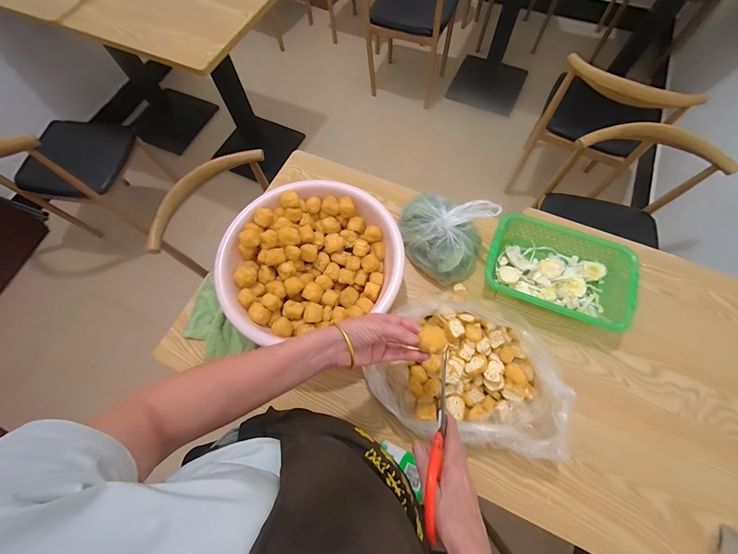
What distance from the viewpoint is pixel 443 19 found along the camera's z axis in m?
1.628

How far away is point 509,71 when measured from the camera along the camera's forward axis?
1754 millimetres

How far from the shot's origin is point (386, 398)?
53.7 cm

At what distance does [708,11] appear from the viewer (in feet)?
4.898

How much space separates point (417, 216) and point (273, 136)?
1.270 meters

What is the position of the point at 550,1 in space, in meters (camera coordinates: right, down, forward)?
(0.927, -1.401, 1.578)

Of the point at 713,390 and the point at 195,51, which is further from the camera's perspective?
the point at 195,51

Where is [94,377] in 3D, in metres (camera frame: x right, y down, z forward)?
(-1.087, 0.397, 1.227)

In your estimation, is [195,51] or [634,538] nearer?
[634,538]

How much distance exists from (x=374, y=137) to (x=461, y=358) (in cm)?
152.7

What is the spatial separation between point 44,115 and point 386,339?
2.183 metres

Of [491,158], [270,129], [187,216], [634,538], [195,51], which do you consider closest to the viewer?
[634,538]

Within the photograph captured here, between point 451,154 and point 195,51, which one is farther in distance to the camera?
point 451,154

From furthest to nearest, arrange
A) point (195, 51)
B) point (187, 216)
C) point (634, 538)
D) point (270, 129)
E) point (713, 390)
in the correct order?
1. point (270, 129)
2. point (187, 216)
3. point (195, 51)
4. point (713, 390)
5. point (634, 538)

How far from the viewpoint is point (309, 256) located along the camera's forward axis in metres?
0.632

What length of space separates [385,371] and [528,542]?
1092 millimetres

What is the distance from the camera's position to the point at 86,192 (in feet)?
4.331

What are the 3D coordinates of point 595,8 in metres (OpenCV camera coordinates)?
(1.355, -1.609, 1.855)

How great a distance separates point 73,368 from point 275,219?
116.1cm

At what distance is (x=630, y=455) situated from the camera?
1.799 ft

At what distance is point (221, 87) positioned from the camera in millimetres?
1350

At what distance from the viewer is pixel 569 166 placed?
0.984 meters

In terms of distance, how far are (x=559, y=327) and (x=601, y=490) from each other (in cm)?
28.2
